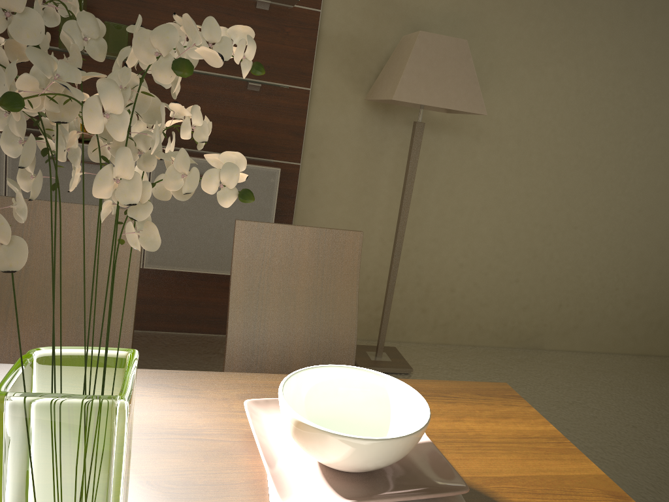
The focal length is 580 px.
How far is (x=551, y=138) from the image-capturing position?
3573mm

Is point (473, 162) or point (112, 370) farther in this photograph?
point (473, 162)

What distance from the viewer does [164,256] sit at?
285 centimetres

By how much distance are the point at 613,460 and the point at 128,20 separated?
10.2 ft

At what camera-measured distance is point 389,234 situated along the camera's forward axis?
349cm

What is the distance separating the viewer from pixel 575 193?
12.2ft

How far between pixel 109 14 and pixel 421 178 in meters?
1.88

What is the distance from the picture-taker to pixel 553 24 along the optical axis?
11.1 feet

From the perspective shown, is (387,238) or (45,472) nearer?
(45,472)

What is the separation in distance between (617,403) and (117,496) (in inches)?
131

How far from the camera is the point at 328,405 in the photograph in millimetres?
967

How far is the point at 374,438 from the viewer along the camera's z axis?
77 centimetres

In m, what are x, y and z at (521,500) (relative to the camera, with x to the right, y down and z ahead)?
(0.28, 0.38, 0.88)

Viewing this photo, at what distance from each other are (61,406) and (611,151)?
3843 mm

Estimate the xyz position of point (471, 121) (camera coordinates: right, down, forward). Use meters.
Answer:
(0.81, -0.77, 3.43)

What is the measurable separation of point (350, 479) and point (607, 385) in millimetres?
3139

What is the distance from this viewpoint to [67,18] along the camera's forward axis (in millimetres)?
2622

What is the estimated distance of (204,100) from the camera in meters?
3.04

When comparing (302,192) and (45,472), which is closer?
(45,472)

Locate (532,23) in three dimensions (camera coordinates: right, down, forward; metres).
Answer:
(1.15, -1.32, 3.37)

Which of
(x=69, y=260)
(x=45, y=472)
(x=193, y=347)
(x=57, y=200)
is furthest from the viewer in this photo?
(x=193, y=347)

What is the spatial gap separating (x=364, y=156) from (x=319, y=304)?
1.91m

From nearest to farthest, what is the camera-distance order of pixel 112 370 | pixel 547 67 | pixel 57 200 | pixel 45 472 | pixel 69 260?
pixel 45 472 → pixel 112 370 → pixel 69 260 → pixel 57 200 → pixel 547 67
